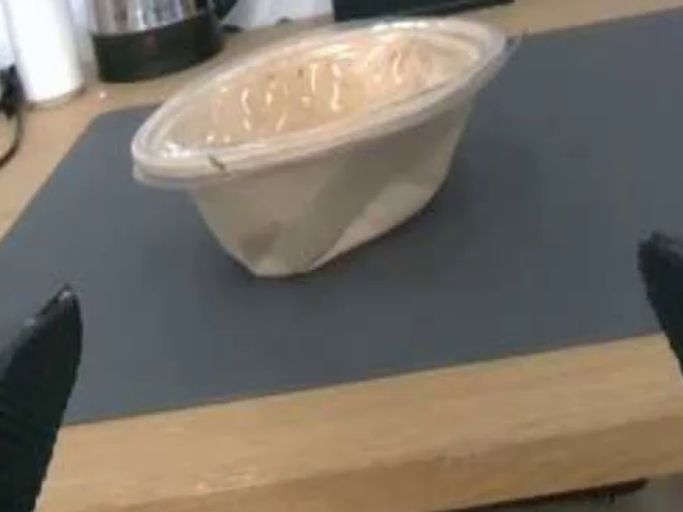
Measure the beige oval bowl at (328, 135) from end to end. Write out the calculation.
Physical size ≈ 17.0 cm
Edge pixels: (197, 203), (504, 45)
Size in the image = √((504 - 197)² + (203 - 45)²) = 345 px
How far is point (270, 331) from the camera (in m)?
0.320
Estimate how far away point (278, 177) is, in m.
0.308
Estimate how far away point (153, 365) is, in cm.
31.5
